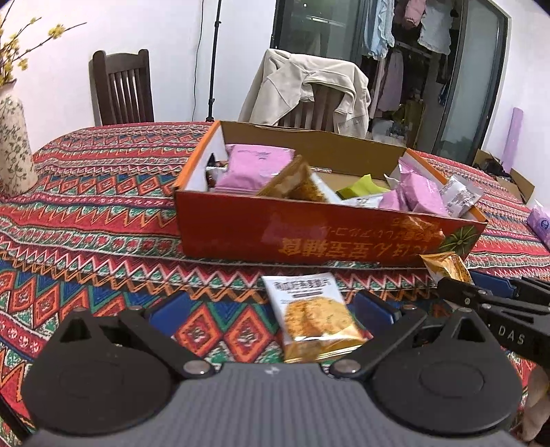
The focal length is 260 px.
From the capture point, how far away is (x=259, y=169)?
21.8cm

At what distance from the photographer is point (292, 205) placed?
19.2cm

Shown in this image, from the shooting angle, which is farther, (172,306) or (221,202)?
(221,202)

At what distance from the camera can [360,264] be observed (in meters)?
0.244

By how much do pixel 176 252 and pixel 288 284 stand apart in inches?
4.23

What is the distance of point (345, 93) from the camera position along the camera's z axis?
3.305 feet

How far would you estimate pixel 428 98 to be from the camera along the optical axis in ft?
9.668

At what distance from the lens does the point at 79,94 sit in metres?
0.504

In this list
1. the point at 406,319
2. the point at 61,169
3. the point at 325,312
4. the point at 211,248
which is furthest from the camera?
the point at 61,169

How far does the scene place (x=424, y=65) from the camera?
8.825ft

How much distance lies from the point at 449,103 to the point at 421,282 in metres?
2.474

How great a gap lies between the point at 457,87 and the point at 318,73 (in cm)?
180.6

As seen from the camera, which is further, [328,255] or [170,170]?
[170,170]

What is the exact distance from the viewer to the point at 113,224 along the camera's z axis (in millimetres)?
246

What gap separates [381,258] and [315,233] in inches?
3.16

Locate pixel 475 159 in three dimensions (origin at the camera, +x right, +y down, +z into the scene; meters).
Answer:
(2.153, -0.736, 2.021)

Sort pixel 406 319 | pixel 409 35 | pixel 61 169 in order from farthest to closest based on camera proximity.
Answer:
pixel 409 35, pixel 61 169, pixel 406 319

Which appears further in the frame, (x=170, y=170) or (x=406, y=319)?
(x=170, y=170)

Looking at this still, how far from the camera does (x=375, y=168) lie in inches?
16.34

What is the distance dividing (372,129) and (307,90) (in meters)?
2.730

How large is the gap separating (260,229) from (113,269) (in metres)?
0.139

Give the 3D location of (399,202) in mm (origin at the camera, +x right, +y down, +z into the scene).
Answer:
(138, -29, 254)

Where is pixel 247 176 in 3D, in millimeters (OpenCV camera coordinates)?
(-21, -44, 211)
